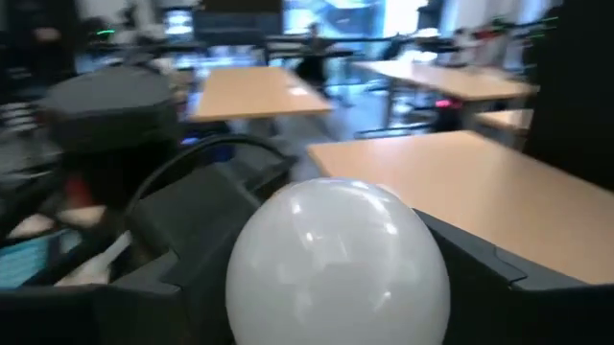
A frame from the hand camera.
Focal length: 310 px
If I'm looking through this camera, how far away is point (400,170)?
[1] 110 centimetres
[2] 217 centimetres
1
From the camera's point of view, is point (372,330) or point (551,218) farther away?
[1] point (372,330)
[2] point (551,218)
2
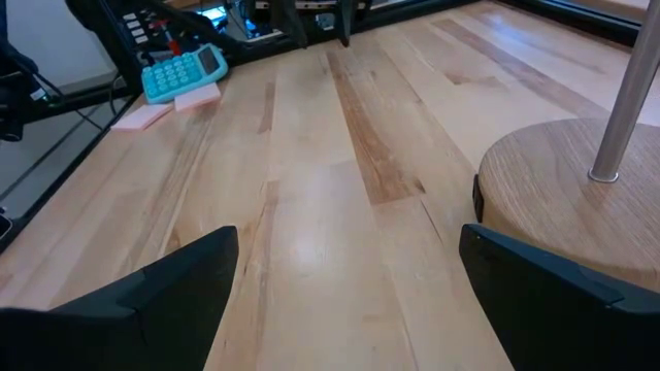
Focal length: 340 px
If I'm looking through this camera, how far away is point (432,330)?
[1] 19 centimetres
[2] 13 centimetres
1
From the camera's point of view, is point (122,72) or point (440,103) farther away?
[1] point (440,103)
[2] point (122,72)
2
